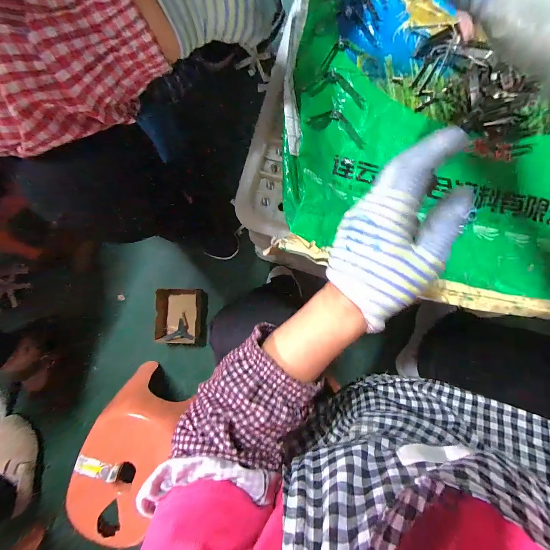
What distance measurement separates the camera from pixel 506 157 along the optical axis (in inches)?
13.07

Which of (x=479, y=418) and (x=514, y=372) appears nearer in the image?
(x=479, y=418)

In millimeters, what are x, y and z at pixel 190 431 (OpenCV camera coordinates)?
(-79, 146, 260)

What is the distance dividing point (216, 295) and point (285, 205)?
1.592 ft

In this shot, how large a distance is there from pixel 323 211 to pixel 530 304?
0.255 m

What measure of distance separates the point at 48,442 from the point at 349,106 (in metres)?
1.035

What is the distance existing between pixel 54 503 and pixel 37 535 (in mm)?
68

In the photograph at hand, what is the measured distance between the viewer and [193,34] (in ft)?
0.795

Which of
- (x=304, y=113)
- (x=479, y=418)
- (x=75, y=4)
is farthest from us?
(x=479, y=418)

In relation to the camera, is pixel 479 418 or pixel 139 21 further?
pixel 479 418

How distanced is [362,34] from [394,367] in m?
0.689

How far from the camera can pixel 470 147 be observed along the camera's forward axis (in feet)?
1.109

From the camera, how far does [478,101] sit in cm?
32.6

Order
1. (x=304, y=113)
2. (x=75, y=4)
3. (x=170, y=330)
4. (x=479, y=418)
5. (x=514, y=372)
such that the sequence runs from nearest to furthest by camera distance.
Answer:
(x=75, y=4)
(x=304, y=113)
(x=479, y=418)
(x=514, y=372)
(x=170, y=330)

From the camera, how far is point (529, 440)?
367mm

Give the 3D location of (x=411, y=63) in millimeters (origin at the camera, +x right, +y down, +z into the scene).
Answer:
(167, -258, 339)

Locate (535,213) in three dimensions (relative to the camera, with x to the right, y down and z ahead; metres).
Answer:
(0.313, -0.073, 0.333)

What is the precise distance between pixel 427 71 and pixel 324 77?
0.127 meters

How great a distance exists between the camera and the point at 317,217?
300 millimetres

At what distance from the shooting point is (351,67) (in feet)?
1.105

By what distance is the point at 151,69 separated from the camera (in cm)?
24.7

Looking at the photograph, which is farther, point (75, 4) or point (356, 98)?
point (356, 98)

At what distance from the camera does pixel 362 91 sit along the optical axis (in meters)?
0.338
